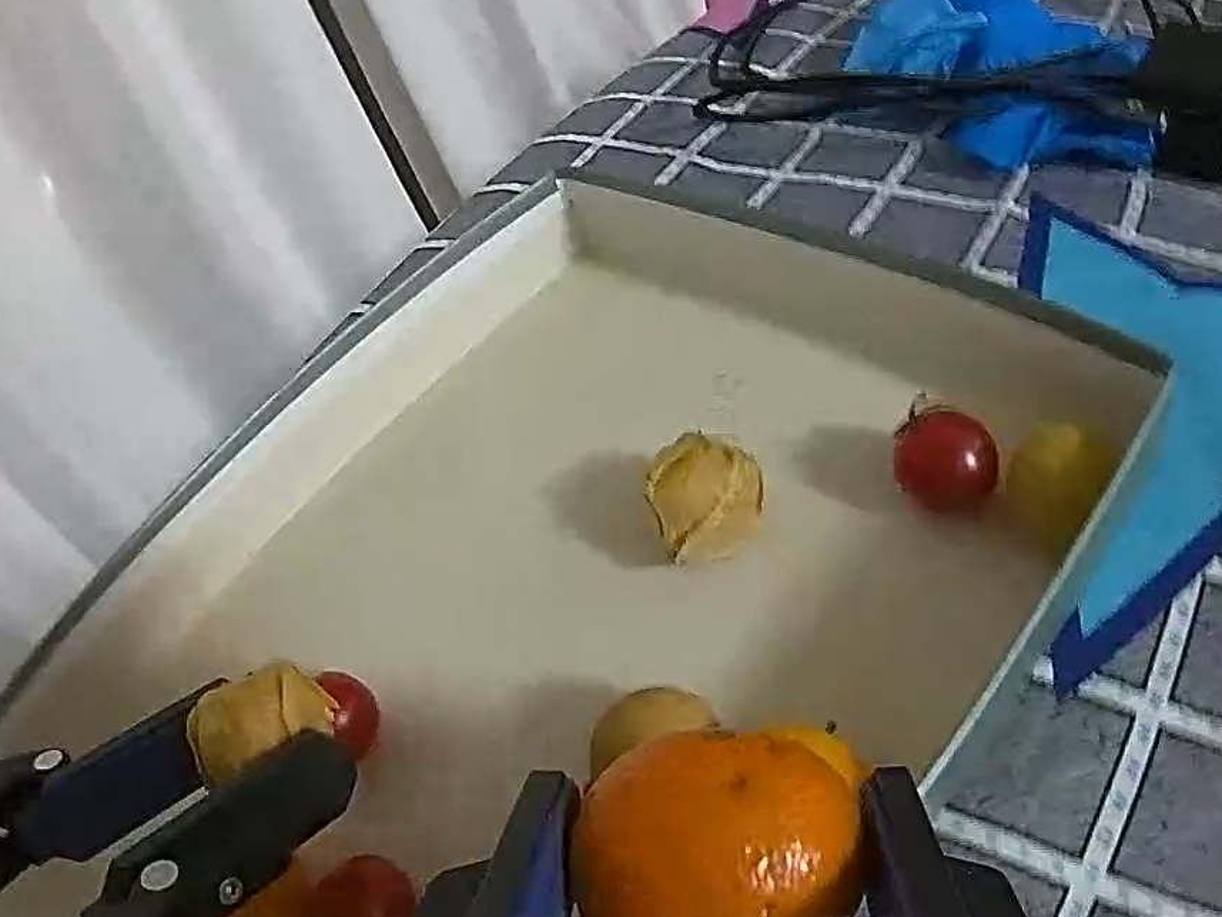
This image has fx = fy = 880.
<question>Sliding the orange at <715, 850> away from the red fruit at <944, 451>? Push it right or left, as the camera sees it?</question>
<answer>left</answer>
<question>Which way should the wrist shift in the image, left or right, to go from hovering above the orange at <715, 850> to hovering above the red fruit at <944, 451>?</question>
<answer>right</answer>
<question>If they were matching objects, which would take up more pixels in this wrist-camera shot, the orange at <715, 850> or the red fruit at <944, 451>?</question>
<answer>the orange</answer>
